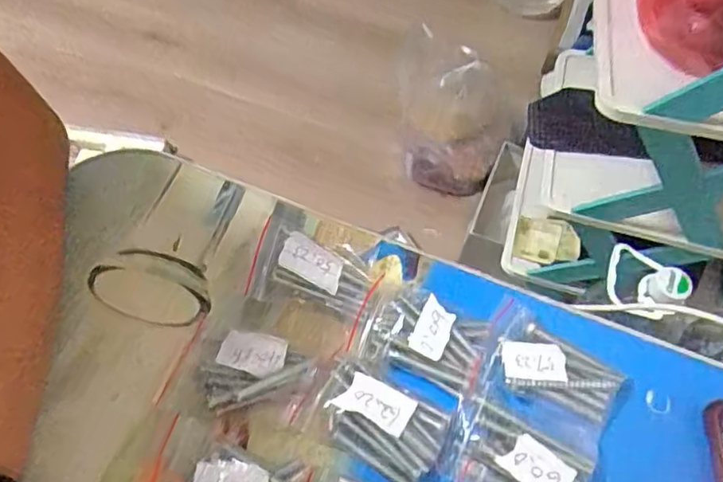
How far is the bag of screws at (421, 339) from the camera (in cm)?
29.3
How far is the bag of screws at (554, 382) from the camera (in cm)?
28.1
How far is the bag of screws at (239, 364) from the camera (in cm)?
28.1
